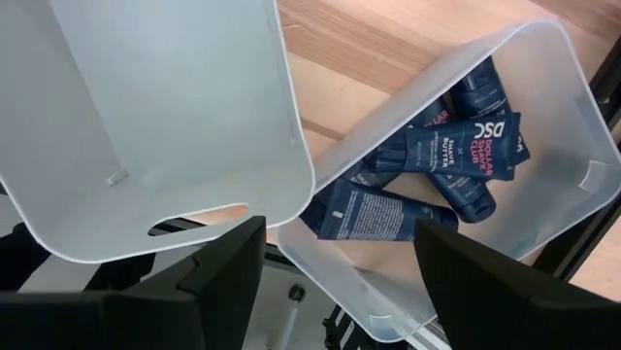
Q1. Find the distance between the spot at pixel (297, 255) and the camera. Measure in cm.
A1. 18.9

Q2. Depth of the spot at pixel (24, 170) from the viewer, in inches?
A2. 5.9

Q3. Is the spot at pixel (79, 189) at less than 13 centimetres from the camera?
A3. Nope.

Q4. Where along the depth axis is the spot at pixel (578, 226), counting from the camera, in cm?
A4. 26.3

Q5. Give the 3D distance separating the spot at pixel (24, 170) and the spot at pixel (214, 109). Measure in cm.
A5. 10.6

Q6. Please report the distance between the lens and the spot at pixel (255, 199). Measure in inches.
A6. 7.3

